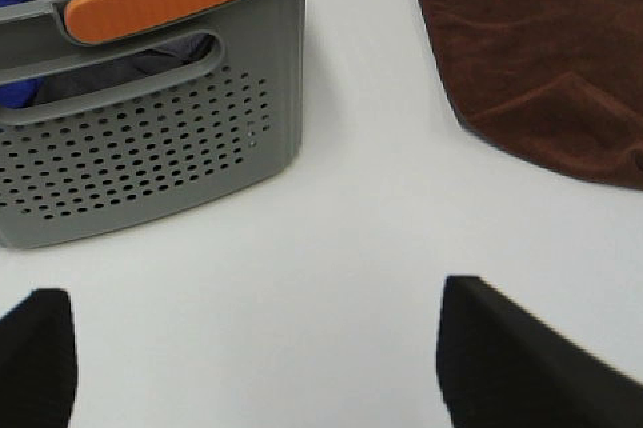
**Question:** Report the distance the grey perforated basket at x=134, y=120 lies ahead of the fingertips along the gripper's heading.
A: 243 mm
B: 485 mm
C: 121 mm
D: 61 mm
**Answer:** A: 243 mm

**Question:** How far does the grey perforated basket at x=134, y=120 sit to either side of the jaws?
A: 60 mm left
B: 60 mm right
**Answer:** A: 60 mm left

